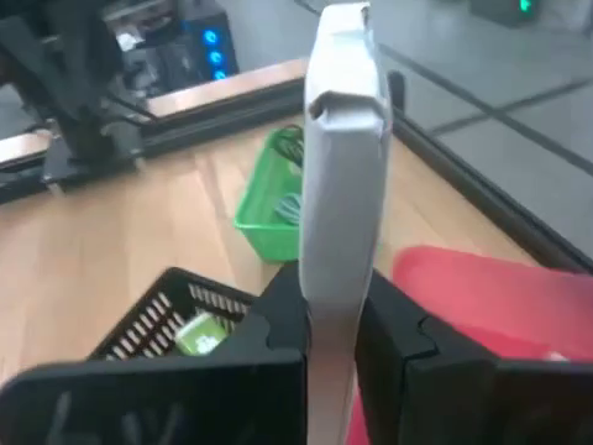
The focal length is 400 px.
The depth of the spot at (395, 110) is 51 cm.
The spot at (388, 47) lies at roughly 294 cm from the camera.
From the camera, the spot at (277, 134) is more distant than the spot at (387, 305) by 35 cm.
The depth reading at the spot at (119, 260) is 40 cm.
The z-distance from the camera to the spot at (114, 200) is 47 cm.
